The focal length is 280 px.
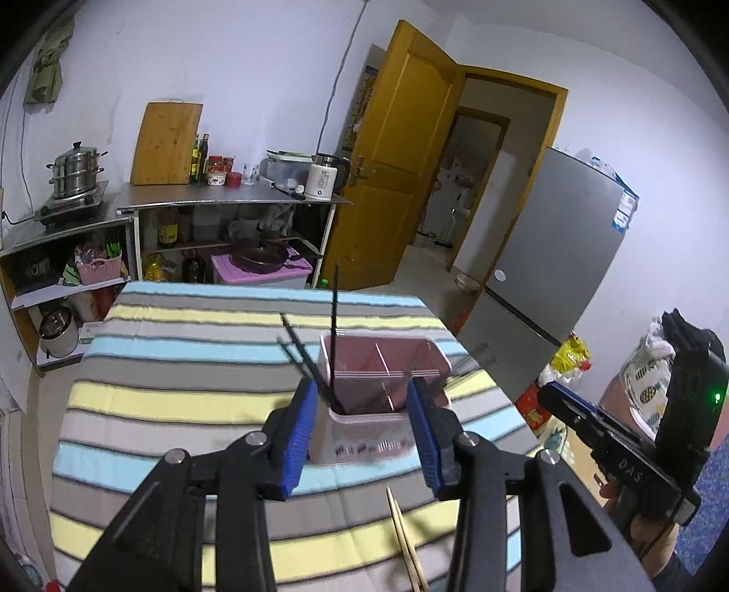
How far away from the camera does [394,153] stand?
5.167 feet

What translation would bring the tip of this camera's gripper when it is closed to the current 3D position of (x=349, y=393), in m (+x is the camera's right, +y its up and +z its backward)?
(-0.011, -0.052, -0.165)

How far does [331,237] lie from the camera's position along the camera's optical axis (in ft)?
5.504

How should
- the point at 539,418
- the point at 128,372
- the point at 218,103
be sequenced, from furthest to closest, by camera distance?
the point at 539,418 → the point at 218,103 → the point at 128,372

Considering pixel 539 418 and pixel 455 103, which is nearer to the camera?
pixel 539 418

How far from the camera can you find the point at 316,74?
1214 mm

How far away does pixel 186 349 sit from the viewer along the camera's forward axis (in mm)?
372

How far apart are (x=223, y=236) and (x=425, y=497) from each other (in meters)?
1.562

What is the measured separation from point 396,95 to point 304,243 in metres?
1.091

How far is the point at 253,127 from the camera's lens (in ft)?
4.027

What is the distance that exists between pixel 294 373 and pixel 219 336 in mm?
144

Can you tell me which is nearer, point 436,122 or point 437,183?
point 436,122

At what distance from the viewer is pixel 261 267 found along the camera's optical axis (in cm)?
135.6

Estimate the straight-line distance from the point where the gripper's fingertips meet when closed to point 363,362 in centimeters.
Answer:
21.2

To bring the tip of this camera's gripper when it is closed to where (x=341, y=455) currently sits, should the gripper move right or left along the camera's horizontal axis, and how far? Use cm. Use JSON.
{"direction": "left", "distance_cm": 2.3}

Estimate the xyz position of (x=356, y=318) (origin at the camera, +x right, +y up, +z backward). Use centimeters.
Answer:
(-0.8, -1.3, -59.4)

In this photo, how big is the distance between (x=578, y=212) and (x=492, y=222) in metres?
2.014

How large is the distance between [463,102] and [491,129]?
470mm

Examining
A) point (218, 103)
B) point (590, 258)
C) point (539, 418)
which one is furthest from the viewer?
point (539, 418)

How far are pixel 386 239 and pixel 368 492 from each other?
1938 mm

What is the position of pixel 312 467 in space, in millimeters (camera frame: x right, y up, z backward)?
(-57, -186, -298)

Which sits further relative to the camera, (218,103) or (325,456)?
(218,103)

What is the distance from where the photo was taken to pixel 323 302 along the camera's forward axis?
2.020ft

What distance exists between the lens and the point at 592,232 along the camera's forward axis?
829mm

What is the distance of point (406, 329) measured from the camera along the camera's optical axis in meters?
0.613

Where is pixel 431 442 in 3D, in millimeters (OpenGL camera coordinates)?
(23, -41, -81)

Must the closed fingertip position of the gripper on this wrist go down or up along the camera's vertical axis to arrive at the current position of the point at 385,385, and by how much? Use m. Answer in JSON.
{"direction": "down", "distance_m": 0.047}
